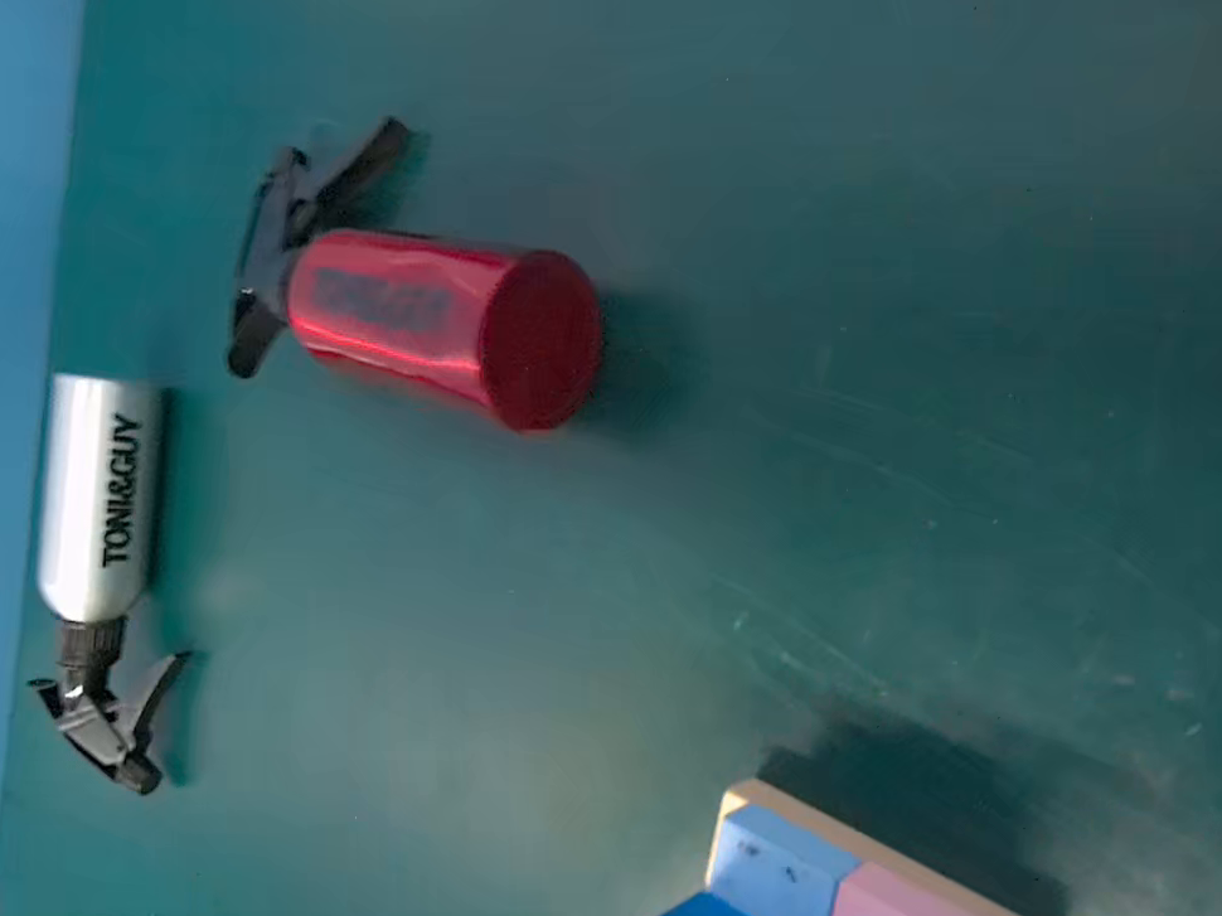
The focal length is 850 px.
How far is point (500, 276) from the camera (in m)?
0.219
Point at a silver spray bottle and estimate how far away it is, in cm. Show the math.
Location: (105, 413)
Edges: (104, 772), (123, 382)
Apparent span = √((123 − 104)² + (772 − 382)²) = 390 px
Real span ≈ 18.2 cm
Distance = focal length × real span / apparent span = 850 × 18.2 / 390 = 39.7 cm
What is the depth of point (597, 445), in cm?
25.3
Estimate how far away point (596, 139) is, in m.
0.256
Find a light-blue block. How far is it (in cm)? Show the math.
Location: (776, 871)
Edges: (717, 843), (832, 905)
Apparent span = √((832 − 717)² + (905 − 843)²) = 131 px
Real span ≈ 2.7 cm
Distance = focal length × real span / apparent span = 850 × 2.7 / 131 = 17.5 cm
